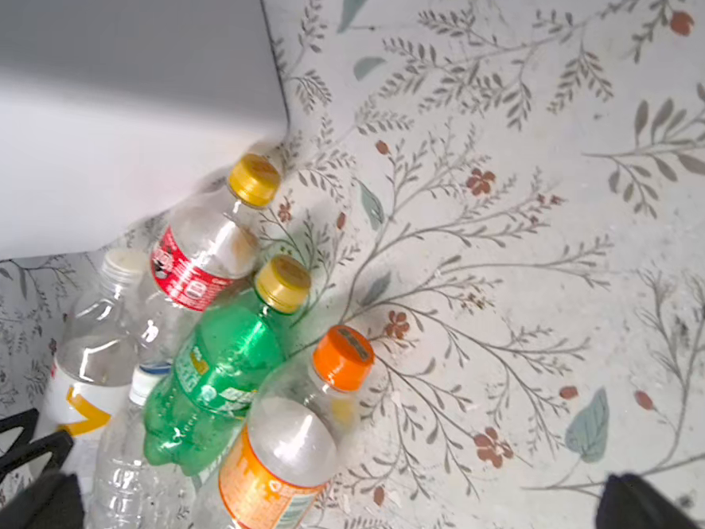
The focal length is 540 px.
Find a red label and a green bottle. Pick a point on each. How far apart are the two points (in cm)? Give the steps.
Red label: at (190, 286), depth: about 33.7 cm
Green bottle: at (233, 353), depth: about 31.1 cm
Difference across the image: about 4.5 cm
Depth difference = 33.7 - 31.1 = 2.6 cm
Total distance = sqrt(difference across the image^2 + depth difference^2) = sqrt(4.5^2 + 2.6^2) = 5.2 cm
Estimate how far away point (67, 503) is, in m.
0.093
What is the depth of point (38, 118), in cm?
23.6
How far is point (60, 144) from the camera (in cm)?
26.6
